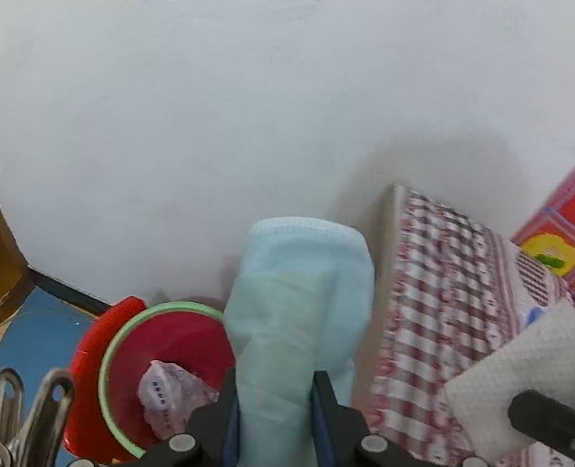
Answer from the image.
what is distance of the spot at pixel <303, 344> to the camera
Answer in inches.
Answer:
~4.3 inches
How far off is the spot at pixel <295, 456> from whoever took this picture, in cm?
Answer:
~9.1 centimetres
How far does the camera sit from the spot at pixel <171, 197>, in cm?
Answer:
~49.0 centimetres
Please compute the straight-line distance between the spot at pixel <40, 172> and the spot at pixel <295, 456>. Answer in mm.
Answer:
~661 millimetres
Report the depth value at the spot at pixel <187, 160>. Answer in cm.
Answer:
~43.4 centimetres
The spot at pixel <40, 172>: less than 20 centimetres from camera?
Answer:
no
